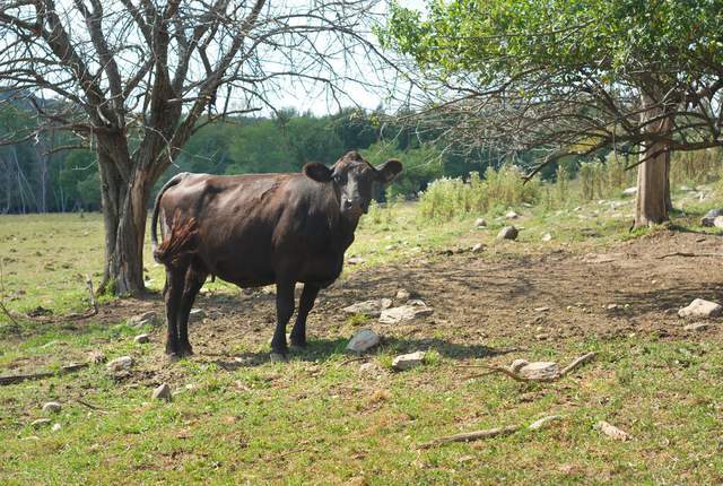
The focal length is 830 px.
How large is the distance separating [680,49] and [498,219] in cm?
1176

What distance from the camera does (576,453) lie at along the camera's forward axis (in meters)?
5.29

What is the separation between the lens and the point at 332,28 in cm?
1059

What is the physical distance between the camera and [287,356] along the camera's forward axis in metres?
8.23

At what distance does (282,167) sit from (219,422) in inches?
1850

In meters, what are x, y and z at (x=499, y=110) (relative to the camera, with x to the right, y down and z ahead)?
(1.43, -1.37, 8.59)

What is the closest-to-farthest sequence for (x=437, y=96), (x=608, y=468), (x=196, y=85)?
1. (x=608, y=468)
2. (x=437, y=96)
3. (x=196, y=85)

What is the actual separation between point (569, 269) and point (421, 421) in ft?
20.6

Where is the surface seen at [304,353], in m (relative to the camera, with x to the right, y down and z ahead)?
(-0.58, 1.11, 8.38)

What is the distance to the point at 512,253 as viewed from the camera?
14.0m

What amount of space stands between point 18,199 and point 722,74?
221ft

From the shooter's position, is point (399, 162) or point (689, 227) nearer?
point (399, 162)

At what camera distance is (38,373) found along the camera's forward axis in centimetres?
848

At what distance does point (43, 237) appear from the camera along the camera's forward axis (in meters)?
29.8

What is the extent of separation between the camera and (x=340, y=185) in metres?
8.09

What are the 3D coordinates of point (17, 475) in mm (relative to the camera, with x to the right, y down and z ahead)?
(-2436, 1644, 5879)

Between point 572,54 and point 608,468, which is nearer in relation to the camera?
point 608,468

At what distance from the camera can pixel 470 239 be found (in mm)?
16453

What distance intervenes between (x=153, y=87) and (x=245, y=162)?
42.3m

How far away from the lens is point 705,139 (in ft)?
28.7

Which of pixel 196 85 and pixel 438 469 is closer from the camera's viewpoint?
pixel 438 469

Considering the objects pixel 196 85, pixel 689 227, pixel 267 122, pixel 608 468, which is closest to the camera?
pixel 608 468

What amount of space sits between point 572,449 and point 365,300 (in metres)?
5.53
